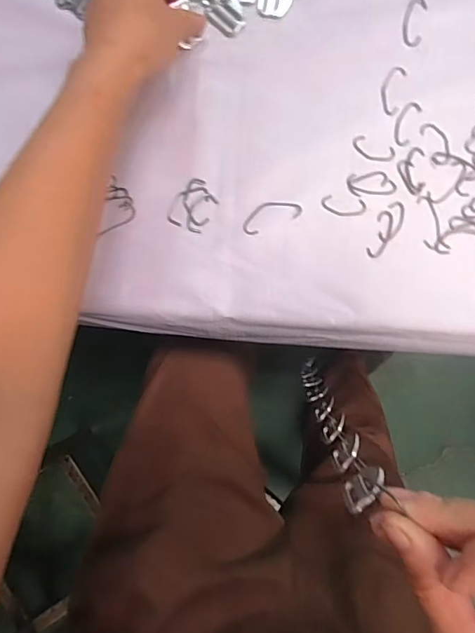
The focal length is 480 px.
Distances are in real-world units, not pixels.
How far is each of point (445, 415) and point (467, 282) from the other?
0.857 meters

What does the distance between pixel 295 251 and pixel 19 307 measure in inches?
8.08

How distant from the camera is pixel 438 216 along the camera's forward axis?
36.1cm

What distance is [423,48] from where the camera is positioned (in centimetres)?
36.7

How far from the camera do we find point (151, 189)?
14.81 inches

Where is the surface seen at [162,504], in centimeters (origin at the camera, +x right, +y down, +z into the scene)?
(-6.8, 16.9, 43.5)

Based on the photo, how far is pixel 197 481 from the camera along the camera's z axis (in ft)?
1.453

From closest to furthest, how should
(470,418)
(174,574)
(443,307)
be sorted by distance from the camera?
(443,307), (174,574), (470,418)

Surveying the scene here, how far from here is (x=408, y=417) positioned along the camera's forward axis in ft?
3.655

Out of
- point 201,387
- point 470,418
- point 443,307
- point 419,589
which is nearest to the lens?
point 419,589

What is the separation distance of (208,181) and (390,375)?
847mm

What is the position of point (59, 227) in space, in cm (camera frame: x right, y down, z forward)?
(-9.6, -4.8, 25.5)

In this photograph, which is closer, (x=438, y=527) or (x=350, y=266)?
(x=438, y=527)

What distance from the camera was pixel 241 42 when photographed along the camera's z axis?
376 mm

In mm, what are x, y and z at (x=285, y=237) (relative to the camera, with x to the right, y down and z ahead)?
(36, -60, 367)

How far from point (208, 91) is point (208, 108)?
0.044 ft

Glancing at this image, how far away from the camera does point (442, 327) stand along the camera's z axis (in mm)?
361

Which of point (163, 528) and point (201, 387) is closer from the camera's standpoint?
point (163, 528)

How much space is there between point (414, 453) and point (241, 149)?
37.39 inches

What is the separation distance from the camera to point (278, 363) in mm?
791

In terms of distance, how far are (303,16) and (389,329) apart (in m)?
0.255

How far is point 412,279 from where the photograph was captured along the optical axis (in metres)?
0.360
